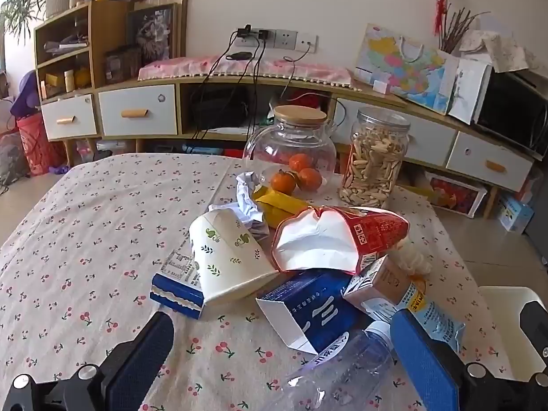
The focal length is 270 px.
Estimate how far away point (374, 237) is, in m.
0.233
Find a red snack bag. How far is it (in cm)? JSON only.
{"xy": [338, 238], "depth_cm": 23.0}
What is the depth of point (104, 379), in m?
0.063
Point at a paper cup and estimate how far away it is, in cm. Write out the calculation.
Pixel: (234, 266)
Opposite edges: (195, 261), (260, 247)
Apparent size = sqrt((260 - 195)**2 + (261 - 247)**2) = 66 px
Physical size ~ 6.4 cm
Distance = focal length * physical size / apparent size = 270 * 6.4 / 66 = 26.2 cm
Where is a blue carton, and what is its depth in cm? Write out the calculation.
Pixel: (308, 313)
Opposite edges: (276, 332), (342, 293)
Apparent size = sqrt((342 - 276)**2 + (332 - 293)**2) = 77 px
Physical size ~ 6.9 cm
Distance = focal length * physical size / apparent size = 270 * 6.9 / 77 = 24.2 cm
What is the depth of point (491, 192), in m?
1.002
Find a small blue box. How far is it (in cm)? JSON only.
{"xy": [515, 214], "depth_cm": 99.7}
